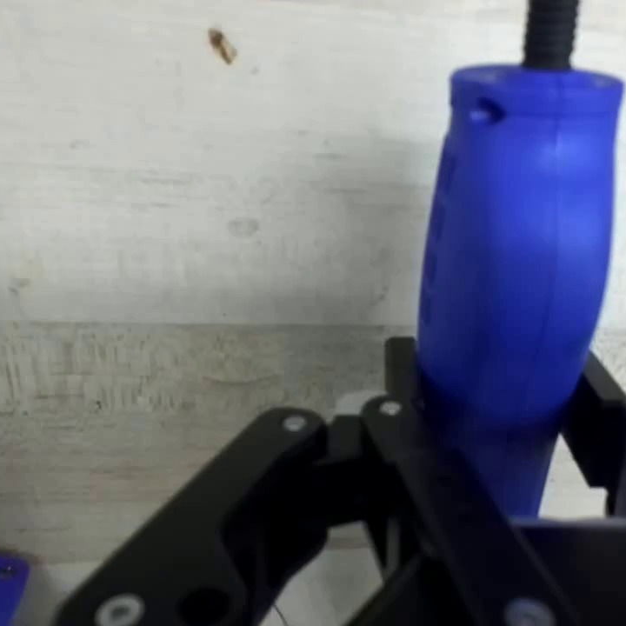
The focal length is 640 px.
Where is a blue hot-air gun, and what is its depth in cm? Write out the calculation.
Position in the image: (524, 196)
Edges: (426, 240), (608, 266)
Size in pixels = sqrt((608 - 426)**2 + (266 - 240)**2) = 184 px
True size ~ 3.6 cm
Distance = focal length * true size / size in pixels = 640 * 3.6 / 184 = 12.5 cm
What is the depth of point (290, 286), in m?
0.198
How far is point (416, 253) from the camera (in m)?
0.200
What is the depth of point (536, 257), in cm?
11.9
